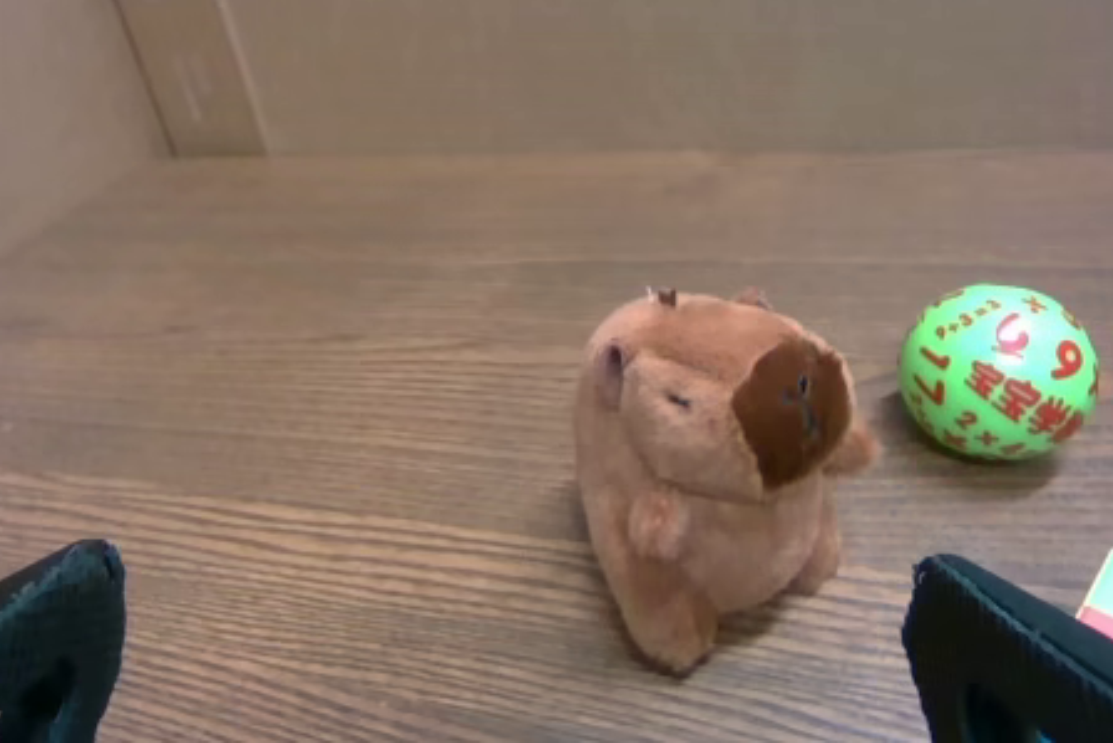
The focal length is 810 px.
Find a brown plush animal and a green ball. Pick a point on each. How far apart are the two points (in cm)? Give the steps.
Brown plush animal: pixel (721, 433), depth ≈ 21.0 cm
Green ball: pixel (997, 356), depth ≈ 27.8 cm
Gap in the image plane ≈ 11.4 cm
Depth gap = 27.8 - 21.0 = 6.8 cm
Total distance = √(gap in the image plane² + depth gap²) = √(11.4² + 6.8²) = 13.3 cm
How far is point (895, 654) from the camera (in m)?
0.250
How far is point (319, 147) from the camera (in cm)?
67.7
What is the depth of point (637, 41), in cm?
56.4
